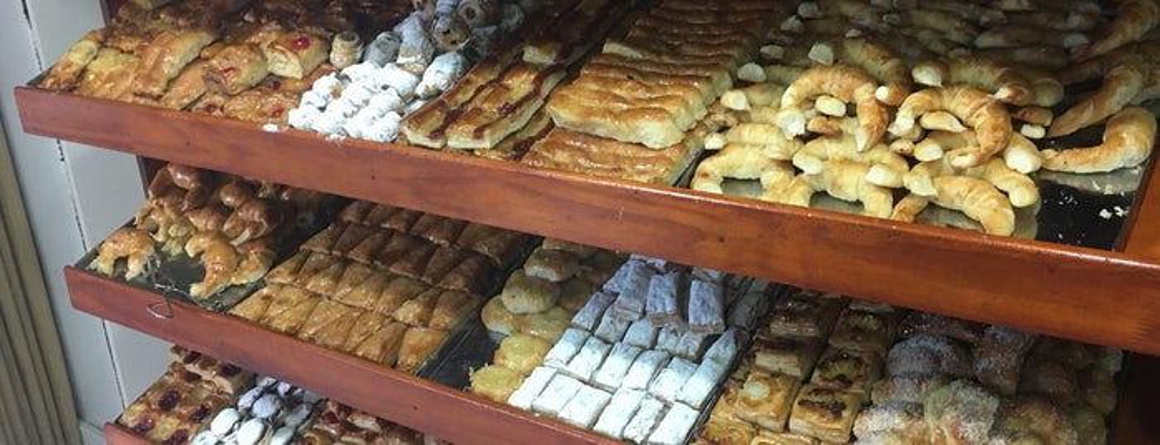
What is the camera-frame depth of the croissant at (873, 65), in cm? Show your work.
Edge pixels: (818, 41), (908, 94)
Actual size parallel to the image plane ≈ 17.5 cm
Size in the image = √((908 − 818)² + (94 − 41)²) = 104 px
Focal length ≈ 930 px
Distance = focal length × actual size ÷ size in the image = 930 × 17.5 ÷ 104 = 156.5 cm
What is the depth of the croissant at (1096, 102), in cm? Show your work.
Edge pixels: (1052, 121), (1148, 82)
Actual size parallel to the image plane ≈ 15.3 cm
Size in the image = √((1148 − 1052)² + (121 − 82)²) = 104 px
Distance = focal length × actual size ÷ size in the image = 930 × 15.3 ÷ 104 = 136.8 cm
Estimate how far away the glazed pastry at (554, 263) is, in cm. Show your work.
Edge pixels: (527, 258), (576, 271)
Actual size parallel to the image plane ≈ 11.5 cm
Size in the image = √((576 − 527)² + (271 − 258)²) = 51 px
Distance = focal length × actual size ÷ size in the image = 930 × 11.5 ÷ 51 = 209.7 cm
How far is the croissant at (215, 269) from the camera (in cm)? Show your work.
Edge pixels: (205, 231), (205, 299)
Actual size parallel to the image plane ≈ 17.4 cm
Size in the image = 299 − 231 = 68 px
Distance = focal length × actual size ÷ size in the image = 930 × 17.4 ÷ 68 = 238.0 cm
